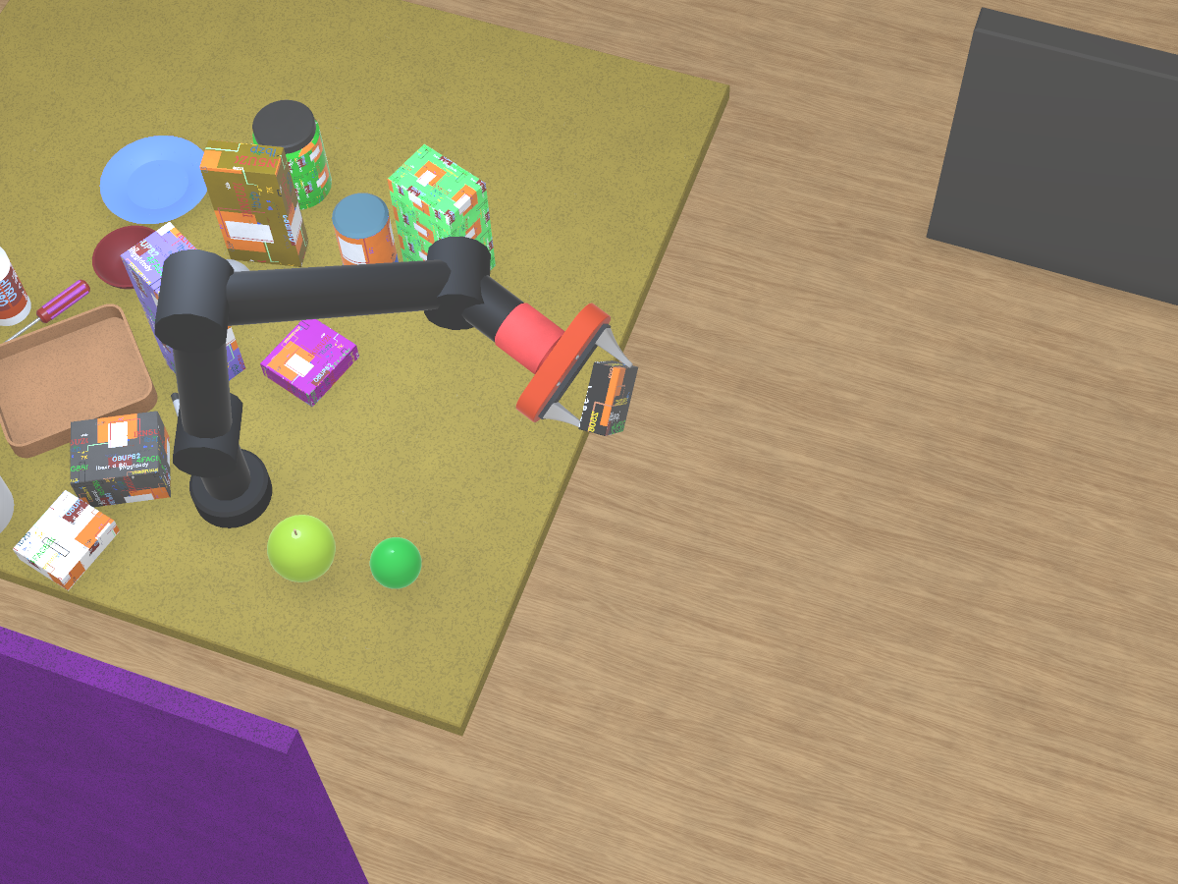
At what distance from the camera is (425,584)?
198.9 cm

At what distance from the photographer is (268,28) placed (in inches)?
94.57

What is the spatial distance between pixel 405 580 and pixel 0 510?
1.540 feet

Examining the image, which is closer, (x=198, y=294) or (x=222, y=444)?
(x=198, y=294)

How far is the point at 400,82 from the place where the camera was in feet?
7.708

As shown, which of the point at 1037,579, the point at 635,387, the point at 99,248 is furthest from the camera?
the point at 635,387

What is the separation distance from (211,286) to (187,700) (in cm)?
48.7

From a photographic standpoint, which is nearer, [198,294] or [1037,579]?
[198,294]

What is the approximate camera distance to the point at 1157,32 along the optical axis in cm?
339.8

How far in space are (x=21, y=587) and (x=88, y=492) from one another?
94.7cm

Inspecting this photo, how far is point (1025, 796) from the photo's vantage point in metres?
2.668

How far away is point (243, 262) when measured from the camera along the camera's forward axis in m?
2.213

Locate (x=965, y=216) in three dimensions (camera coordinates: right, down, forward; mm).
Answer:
(645, -386, 3086)

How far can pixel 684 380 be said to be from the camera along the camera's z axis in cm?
304.2

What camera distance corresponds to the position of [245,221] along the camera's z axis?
7.015 ft

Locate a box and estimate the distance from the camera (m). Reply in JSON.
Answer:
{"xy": [608, 398], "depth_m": 1.821}

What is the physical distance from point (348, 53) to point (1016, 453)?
1288 mm

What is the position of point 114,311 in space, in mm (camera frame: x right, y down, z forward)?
(-570, -156, 2163)
